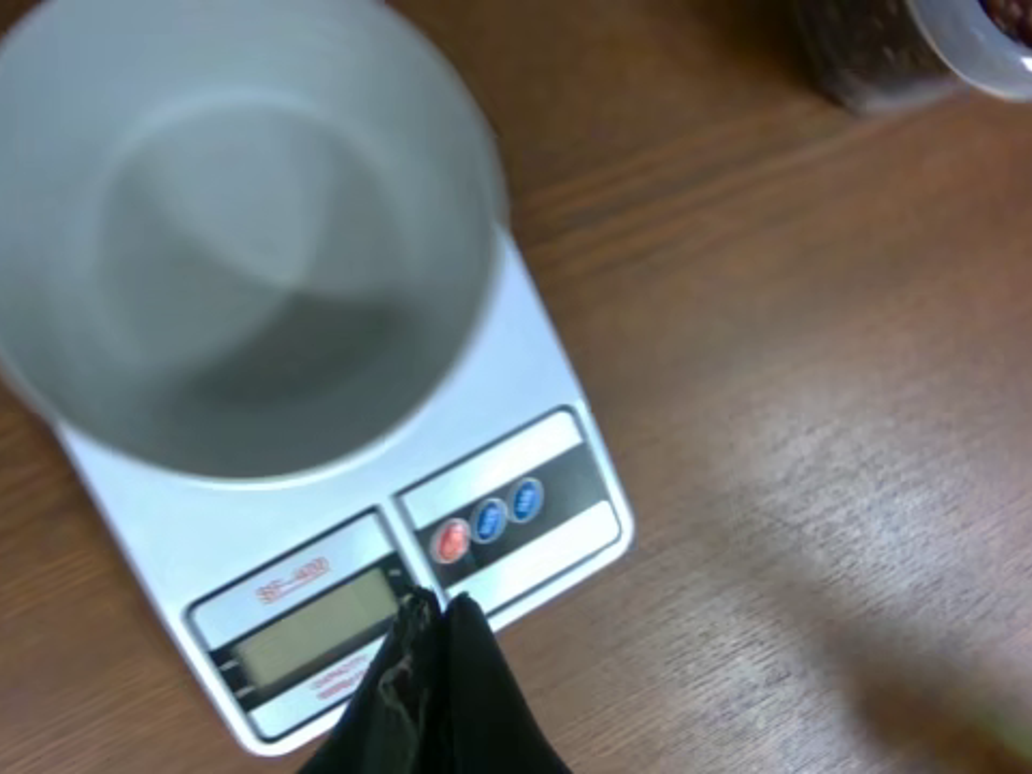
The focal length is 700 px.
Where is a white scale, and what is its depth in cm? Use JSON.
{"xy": [476, 508], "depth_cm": 23.4}
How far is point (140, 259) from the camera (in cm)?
19.2
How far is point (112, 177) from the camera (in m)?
0.187
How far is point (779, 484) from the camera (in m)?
0.282
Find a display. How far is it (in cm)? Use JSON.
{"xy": [355, 605], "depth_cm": 22.8}
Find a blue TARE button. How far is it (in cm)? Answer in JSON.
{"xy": [527, 497], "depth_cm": 23.8}
